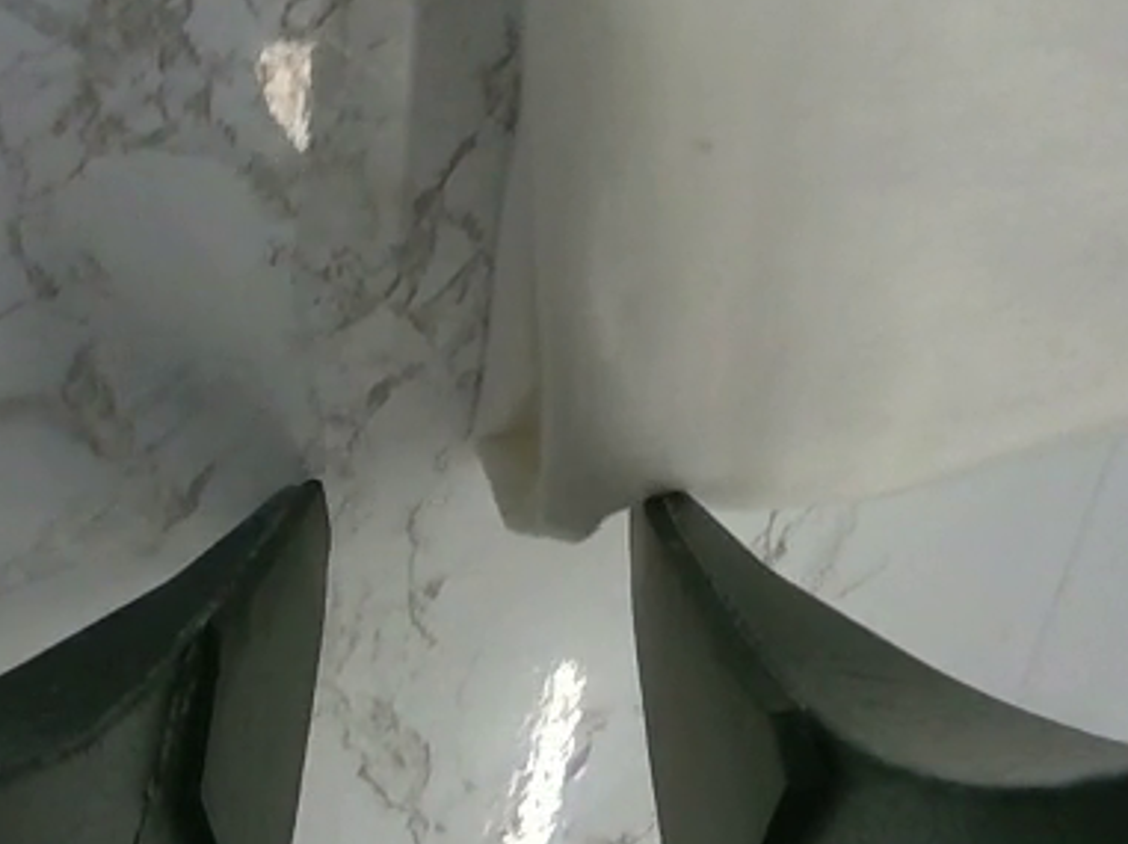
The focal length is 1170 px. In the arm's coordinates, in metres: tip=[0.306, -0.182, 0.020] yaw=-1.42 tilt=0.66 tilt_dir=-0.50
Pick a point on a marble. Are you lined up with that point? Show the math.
Marble: at (25, 22)
Spot straight below the gripper: (436, 475)
Error right in the image ≈ -0.045 m
Error up in the image ≈ 0.061 m
Image right, in the arm's axes = (cos(yaw), sin(yaw)) = (cos(-1.42), sin(-1.42)) = (0.150, -0.989)
Image up, in the arm's axes = (-sin(yaw), cos(yaw)) = (0.989, 0.150)
Move = error right × image right + error up × image up = -0.045 × (0.150, -0.989) + 0.061 × (0.989, 0.150) = (0.054, 0.054) m
Target = tip + move = (0.306, -0.182) + (0.054, 0.054) = (0.360, -0.128) m
Distance to move = √(0.054² + 0.054²) = 0.076 m
Lined up (within 0.02 m)? 0.076 ≥ 0.02, so no
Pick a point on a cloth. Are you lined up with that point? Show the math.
Cloth: at (972, 108)
Spot straight below the gripper: (436, 475)
Error right in the image ≈ 0.071 m
Error up in the image ≈ 0.047 m
Image right, in the arm's axes = (cos(yaw), sin(yaw)) = (cos(-1.42), sin(-1.42)) = (0.150, -0.989)
Image up, in the arm's axes = (-sin(yaw), cos(yaw)) = (0.989, 0.150)
Move = error right × image right + error up × image up = 0.071 × (0.150, -0.989) + 0.047 × (0.989, 0.150) = (0.057, -0.063) m
Target = tip + move = (0.306, -0.182) + (0.057, -0.063) = (0.363, -0.245) m
Distance to move = √(0.057² + (-0.063)²) = 0.085 m
Lined up (within 0.02 m)? 0.085 ≥ 0.02, so no
